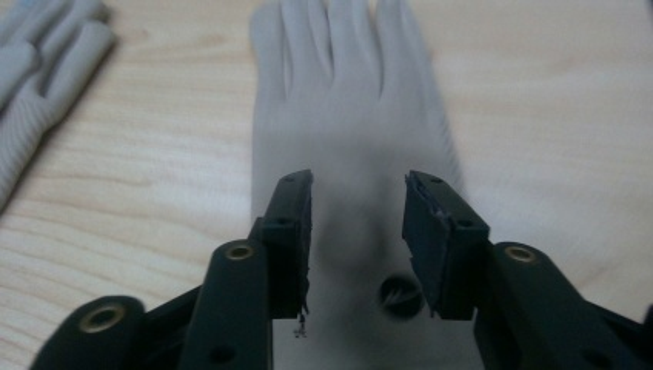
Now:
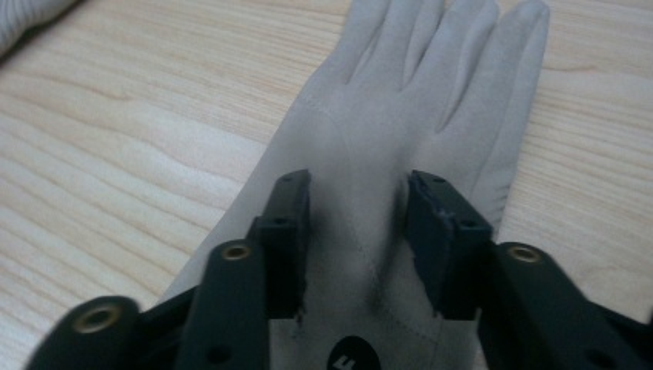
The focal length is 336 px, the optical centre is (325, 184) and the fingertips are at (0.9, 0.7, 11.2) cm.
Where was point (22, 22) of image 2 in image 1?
[38, 129]
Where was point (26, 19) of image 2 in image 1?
[41, 125]
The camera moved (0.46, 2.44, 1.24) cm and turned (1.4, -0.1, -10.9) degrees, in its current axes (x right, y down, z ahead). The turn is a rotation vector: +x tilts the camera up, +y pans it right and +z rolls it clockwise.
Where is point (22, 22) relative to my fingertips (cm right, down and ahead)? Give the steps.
Match in image 1: (38, 129)
Lens distortion: small
Corrected for the turn = (38, 129) rotated by (-1.4, 0.1, 10.9) degrees = (55, 85)
Shift in y = 85 - 22 = 63 px
Pixels from centre = 85 - 184 = -99 px
Depth = (focal length × move down - pixels from centre × move ahead) / shift = (336 × 2.44 - (-99) × 1.24) / 63 = (819.84 - (-122.76)) / 63 = 942.6 / 63 = 15.0 cm
Right of the camera = (x - centre x) × depth / focal length = (22 - 325) × 15.0 / 336 = -13.5 cm
Down from the camera = (y - centre y) × depth / focal length = (22 - 184) × 15.0 / 336 = -7.2 cm
From the fingertips = (right, down, depth) - fingertips = (-13.5, -7.2, 15.0) - (0.9, 0.7, 11.2) = (-14.4, -7.9, 3.8) cm
Is that point where the fingertips would close? no
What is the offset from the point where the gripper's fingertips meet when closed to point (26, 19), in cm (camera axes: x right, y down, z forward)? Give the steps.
Match in image 1: (41, 125)
Lens distortion: small
Corrected for the turn = (41, 125) rotated by (-1.4, 0.1, 10.9) degrees = (59, 81)
Shift in y = 81 - 19 = 62 px
Pixels from centre = 81 - 184 = -103 px
Depth = (focal length × move down - pixels from centre × move ahead) / shift = (336 × 2.44 - (-103) × 1.24) / 62 = (819.84 - (-127.72)) / 62 = 947.56 / 62 = 15.3 cm
Right of the camera = (x - centre x) × depth / focal length = (26 - 325) × 15.3 / 336 = -13.6 cm
Down from the camera = (y - centre y) × depth / focal length = (19 - 184) × 15.3 / 336 = -7.5 cm
From the fingertips = (right, down, depth) - fingertips = (-13.6, -7.5, 15.3) - (0.9, 0.7, 11.2) = (-14.5, -8.2, 4.1) cm
Is that point where the fingertips would close? no
